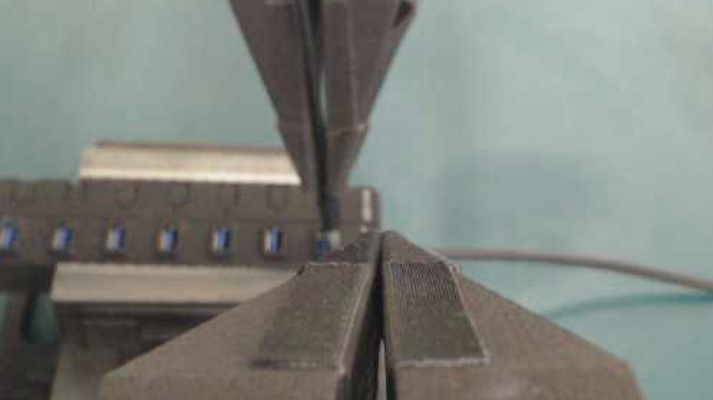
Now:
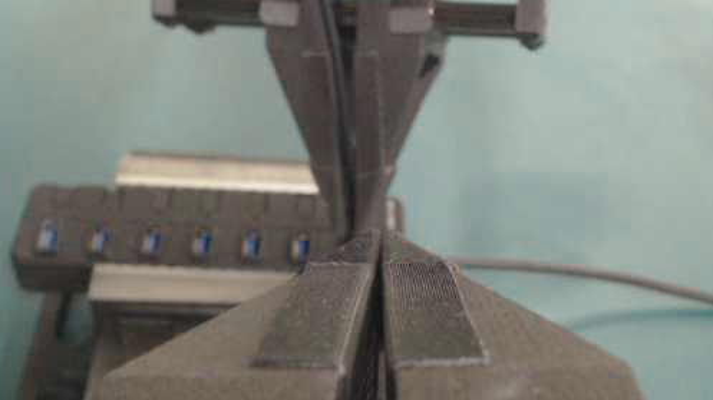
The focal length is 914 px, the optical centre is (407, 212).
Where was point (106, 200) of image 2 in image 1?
[70, 194]
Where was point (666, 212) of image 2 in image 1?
[652, 194]
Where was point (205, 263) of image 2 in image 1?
[173, 260]
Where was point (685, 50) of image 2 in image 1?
[671, 23]
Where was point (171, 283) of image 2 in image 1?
[137, 282]
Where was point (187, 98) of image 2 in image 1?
[156, 81]
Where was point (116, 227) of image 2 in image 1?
[80, 223]
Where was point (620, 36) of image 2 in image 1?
[604, 9]
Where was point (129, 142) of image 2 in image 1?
[96, 129]
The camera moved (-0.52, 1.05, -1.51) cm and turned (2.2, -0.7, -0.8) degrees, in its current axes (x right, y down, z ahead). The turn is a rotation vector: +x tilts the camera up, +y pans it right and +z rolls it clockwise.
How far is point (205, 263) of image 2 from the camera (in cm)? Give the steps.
Match in image 1: (173, 260)
Lens distortion: small
With the camera's turn undone = (173, 260) rotated by (-2.2, 0.7, 0.8) degrees = (183, 292)
Disparity in y = 292 - 263 = 29 px
Pixels from centre = 292 - 212 = 80 px
Depth = (focal length * move down - pixels from centre * move ahead) / disparity = (914 * 1.05 - 80 * (-1.51)) / 29 = (959.7 - (-120.8)) / 29 = 1080.5 / 29 = 37.3 cm
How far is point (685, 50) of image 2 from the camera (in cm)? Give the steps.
Match in image 1: (671, 23)
Lens distortion: small
With the camera's turn undone = (671, 23) rotated by (-2.2, 0.7, 0.8) degrees = (684, 62)
Disparity in y = 62 - 50 = 12 px
Pixels from centre = 62 - 212 = -150 px
Depth = (focal length * move down - pixels from centre * move ahead) / disparity = (914 * 1.05 - (-150) * (-1.51)) / 12 = (959.7 - 226.5) / 12 = 733.2 / 12 = 61.1 cm
